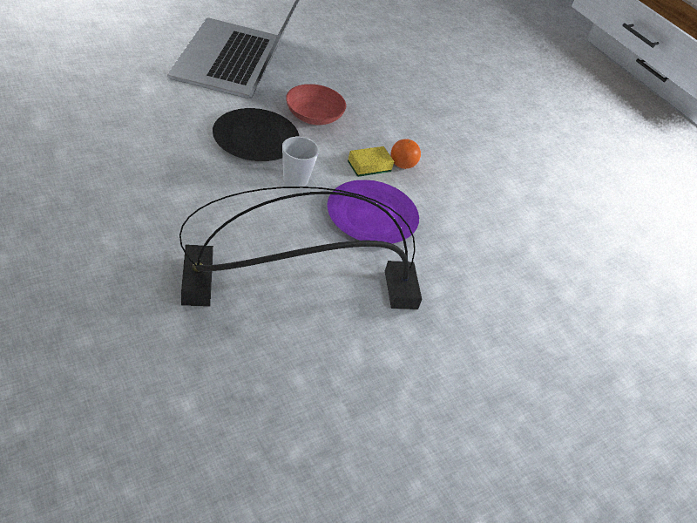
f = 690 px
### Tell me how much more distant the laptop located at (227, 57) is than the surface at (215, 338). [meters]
0.65 m

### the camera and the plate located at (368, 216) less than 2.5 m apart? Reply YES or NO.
YES

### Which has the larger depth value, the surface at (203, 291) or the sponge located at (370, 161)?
the sponge located at (370, 161)

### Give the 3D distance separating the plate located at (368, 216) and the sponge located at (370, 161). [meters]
0.17 m

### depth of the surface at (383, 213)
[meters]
1.65 m

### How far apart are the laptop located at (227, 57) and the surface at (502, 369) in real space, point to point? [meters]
1.19 m

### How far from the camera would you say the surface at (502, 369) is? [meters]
1.40 m

